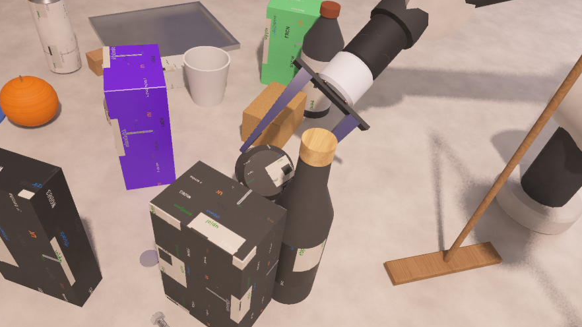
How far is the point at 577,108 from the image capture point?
0.522 metres

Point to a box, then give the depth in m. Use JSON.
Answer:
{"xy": [286, 36], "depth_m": 0.724}

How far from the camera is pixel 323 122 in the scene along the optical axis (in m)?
0.738

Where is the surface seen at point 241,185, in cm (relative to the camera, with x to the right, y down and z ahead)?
(-4.5, 2.0, 39.0)

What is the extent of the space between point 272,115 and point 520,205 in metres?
0.383

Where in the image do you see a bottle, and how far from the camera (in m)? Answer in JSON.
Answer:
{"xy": [320, 55], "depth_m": 0.656}

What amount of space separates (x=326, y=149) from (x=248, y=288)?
0.146 m

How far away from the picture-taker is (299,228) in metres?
0.394

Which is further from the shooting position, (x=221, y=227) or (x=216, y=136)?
(x=216, y=136)

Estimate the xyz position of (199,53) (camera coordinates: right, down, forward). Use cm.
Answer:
(-15.4, -18.6, 71.9)

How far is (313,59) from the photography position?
2.183 feet

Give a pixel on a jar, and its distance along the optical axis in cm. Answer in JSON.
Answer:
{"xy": [264, 170], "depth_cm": 45.0}

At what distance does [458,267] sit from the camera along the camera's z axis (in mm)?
545

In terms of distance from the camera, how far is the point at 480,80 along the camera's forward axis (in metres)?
0.902

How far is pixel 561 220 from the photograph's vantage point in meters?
0.595

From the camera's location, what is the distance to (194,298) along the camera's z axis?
17.16 inches

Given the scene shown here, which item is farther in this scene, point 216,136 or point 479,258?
point 216,136

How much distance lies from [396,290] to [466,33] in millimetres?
773

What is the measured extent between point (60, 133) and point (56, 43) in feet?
0.549

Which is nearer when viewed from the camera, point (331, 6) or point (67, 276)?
point (67, 276)
